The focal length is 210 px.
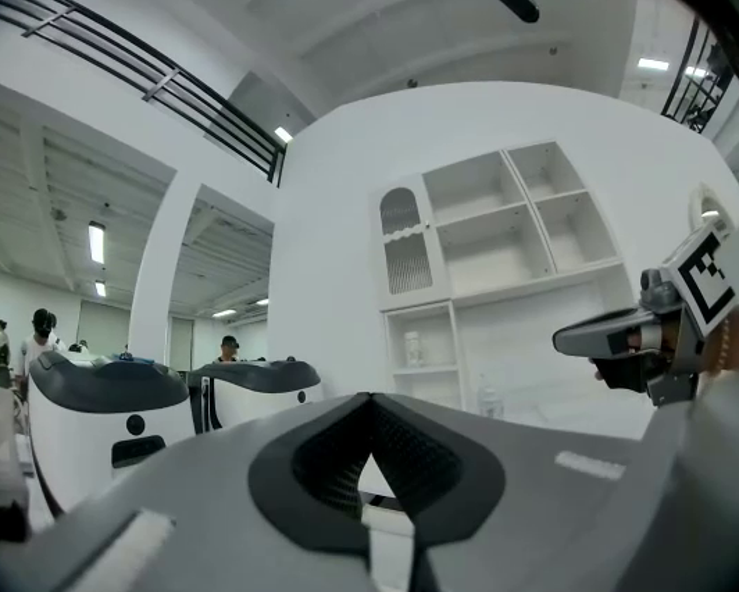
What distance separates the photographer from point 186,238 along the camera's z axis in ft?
6.128

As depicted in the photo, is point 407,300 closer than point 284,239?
Yes

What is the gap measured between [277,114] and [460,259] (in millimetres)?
4330

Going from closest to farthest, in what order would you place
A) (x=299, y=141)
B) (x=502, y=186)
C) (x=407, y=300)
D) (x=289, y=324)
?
(x=407, y=300)
(x=502, y=186)
(x=289, y=324)
(x=299, y=141)

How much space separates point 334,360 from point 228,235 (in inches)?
85.32

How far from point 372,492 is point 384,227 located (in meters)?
1.034

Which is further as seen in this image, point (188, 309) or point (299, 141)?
point (188, 309)

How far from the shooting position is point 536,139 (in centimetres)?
84.6

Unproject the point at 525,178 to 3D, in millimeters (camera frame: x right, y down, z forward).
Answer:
(822, -620, 868)

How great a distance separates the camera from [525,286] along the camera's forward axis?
668 millimetres

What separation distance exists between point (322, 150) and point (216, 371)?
6.438ft

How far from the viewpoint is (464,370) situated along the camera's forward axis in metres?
0.742

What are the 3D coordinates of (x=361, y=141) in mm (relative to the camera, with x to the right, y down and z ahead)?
(-61, -1268, 1483)

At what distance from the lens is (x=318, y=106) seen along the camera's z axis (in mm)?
2837

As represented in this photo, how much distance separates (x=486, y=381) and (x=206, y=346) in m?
6.774

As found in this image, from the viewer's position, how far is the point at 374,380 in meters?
1.059

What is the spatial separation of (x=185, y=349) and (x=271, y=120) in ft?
19.745

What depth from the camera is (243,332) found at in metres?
5.215

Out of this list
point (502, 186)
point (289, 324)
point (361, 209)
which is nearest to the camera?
point (502, 186)

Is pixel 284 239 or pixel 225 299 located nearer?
pixel 284 239

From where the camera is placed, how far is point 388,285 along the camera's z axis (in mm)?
863

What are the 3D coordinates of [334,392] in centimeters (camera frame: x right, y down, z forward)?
(-21.0, 57.3, 116.4)

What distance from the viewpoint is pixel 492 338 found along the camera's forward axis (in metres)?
0.844
